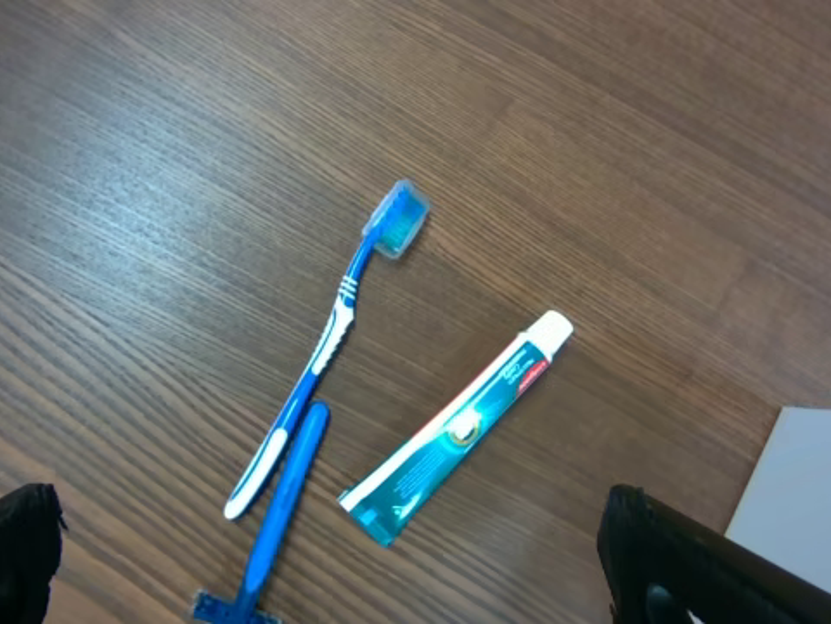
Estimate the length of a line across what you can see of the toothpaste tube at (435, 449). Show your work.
Actual span ≈ 14.5 cm
Edge pixels: (360, 525), (565, 319)
Apparent span = √((565 - 360)² + (525 - 319)²) = 291 px
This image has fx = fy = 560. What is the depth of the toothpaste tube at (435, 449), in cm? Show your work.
Depth = focal length × actual span / apparent span = 560 × 14.5 / 291 = 27.9 cm
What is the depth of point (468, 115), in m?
0.308
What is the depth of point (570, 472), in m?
0.292
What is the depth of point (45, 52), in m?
0.287
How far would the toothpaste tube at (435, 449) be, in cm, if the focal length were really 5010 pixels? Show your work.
Depth = focal length × actual span / apparent span = 5010 × 14.5 / 291 = 249.6 cm
